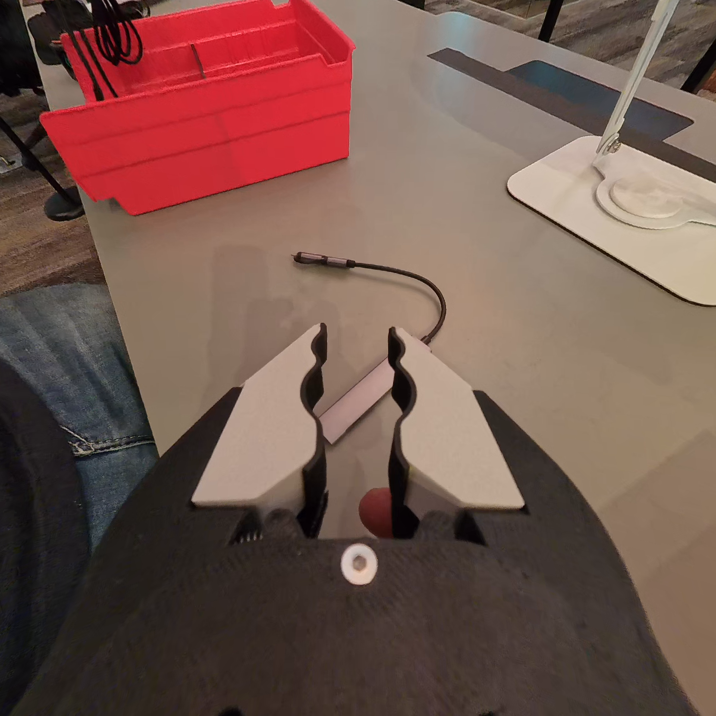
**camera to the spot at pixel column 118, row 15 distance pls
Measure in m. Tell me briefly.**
It's roughly 0.325 meters from the lens.

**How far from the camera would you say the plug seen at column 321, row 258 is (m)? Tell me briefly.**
Around 0.276 meters.

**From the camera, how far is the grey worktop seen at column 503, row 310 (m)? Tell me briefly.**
Roughly 0.257 meters from the viewpoint.

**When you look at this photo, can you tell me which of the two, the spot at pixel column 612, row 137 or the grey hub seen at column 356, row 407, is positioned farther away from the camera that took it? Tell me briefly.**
It's the spot at pixel column 612, row 137.

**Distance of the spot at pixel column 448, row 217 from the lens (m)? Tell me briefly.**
The depth is 0.316 meters.

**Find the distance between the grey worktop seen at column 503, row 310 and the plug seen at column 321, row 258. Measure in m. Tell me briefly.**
They're about 0.167 meters apart.

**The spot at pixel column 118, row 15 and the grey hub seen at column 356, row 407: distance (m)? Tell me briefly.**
About 0.493 meters apart.

